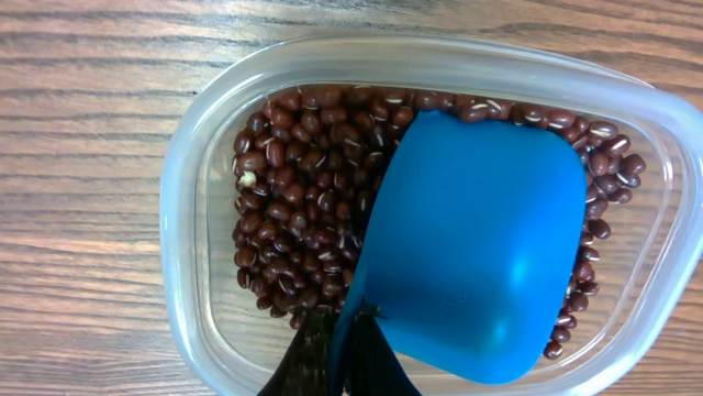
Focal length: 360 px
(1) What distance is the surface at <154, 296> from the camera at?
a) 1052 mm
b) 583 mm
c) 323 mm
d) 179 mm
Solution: d) 179 mm
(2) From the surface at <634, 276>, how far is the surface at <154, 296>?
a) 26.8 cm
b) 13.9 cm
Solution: a) 26.8 cm
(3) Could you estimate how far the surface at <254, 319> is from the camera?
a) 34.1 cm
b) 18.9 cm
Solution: b) 18.9 cm
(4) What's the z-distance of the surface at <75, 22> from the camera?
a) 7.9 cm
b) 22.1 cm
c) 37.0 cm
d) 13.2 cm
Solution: d) 13.2 cm
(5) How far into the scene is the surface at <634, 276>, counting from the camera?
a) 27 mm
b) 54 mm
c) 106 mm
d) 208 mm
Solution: d) 208 mm
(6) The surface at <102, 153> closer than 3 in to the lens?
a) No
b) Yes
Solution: a) No
